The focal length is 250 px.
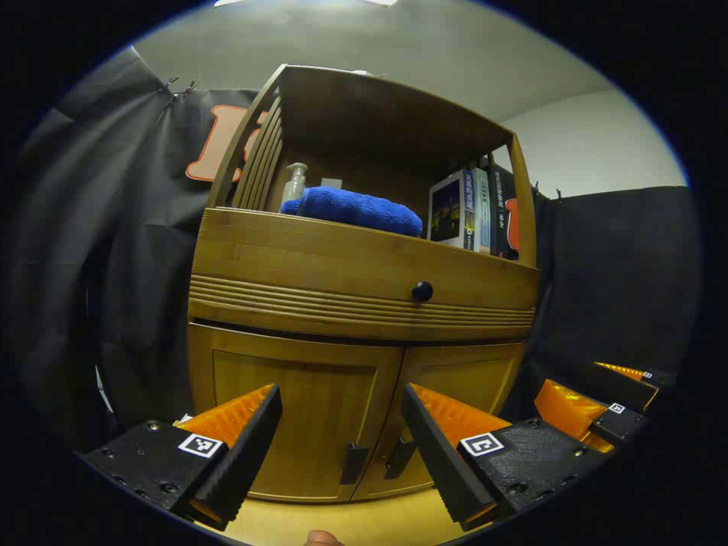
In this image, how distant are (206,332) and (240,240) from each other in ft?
0.41

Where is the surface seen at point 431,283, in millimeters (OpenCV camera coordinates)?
(83, 15, 291)

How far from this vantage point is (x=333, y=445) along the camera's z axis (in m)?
0.27

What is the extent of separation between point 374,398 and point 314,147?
0.69 m

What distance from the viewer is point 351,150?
1.994 ft

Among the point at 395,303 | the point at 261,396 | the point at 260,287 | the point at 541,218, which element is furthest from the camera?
the point at 541,218

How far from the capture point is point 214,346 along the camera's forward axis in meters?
0.23

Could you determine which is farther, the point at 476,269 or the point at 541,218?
the point at 541,218

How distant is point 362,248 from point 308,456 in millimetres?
358

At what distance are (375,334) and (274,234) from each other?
172 mm

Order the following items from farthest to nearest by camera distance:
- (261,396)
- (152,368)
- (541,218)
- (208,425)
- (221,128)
(541,218) → (221,128) → (152,368) → (261,396) → (208,425)

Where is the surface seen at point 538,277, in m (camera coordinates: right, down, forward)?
(0.310, 0.007, 0.350)

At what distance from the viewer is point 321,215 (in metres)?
0.29

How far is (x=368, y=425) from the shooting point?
0.28 m

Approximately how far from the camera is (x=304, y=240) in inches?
10.12

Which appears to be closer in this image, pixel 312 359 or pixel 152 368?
pixel 312 359

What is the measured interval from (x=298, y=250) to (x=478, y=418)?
0.24m

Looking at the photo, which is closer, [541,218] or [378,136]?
[378,136]

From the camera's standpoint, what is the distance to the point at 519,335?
33.3 cm

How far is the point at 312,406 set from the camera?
0.26 metres

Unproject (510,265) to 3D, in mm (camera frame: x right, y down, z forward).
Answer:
(231, -15, 331)

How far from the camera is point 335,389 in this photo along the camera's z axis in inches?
10.56

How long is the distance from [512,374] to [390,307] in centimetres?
30.8
